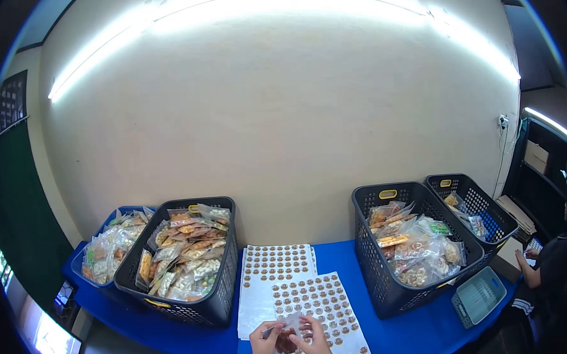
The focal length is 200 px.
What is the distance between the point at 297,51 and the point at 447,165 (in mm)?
973

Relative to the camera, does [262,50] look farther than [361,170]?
No

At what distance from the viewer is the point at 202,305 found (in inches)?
16.88

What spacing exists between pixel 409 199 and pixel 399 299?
0.570 metres

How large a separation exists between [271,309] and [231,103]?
2.788 ft

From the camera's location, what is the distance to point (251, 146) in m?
0.794

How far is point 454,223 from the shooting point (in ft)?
1.878

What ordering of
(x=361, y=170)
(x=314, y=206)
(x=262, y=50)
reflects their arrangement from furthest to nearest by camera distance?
1. (x=314, y=206)
2. (x=361, y=170)
3. (x=262, y=50)

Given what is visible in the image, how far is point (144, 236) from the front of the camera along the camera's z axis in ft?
2.239

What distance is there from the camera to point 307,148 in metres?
0.787

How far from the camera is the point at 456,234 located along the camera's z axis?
546 millimetres

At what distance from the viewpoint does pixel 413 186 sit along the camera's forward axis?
0.838 meters

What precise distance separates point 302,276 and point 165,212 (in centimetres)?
74.1

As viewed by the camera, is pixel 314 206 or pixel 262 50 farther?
pixel 314 206

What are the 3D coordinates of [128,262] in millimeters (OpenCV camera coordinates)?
(-640, 343, 546)

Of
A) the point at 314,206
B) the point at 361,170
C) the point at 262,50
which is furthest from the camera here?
the point at 314,206

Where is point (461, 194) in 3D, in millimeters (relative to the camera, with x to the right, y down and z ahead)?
(1139, 99, 842)

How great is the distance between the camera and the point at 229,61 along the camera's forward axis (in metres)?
0.661

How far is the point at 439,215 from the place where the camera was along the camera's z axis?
67.8 cm

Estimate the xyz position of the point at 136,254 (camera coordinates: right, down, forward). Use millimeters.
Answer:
(-633, 325, 610)

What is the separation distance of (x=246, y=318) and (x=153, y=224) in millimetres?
606

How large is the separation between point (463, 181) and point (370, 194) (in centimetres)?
73.0
